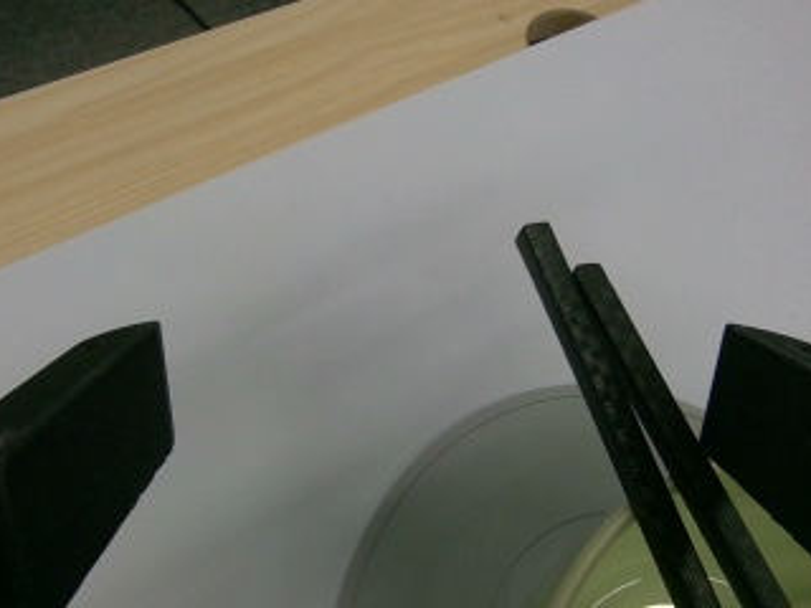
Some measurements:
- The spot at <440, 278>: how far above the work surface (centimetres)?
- 0.0 cm.
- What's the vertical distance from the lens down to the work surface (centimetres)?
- 16.9 cm.
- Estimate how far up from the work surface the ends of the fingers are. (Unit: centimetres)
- 6.3 cm.
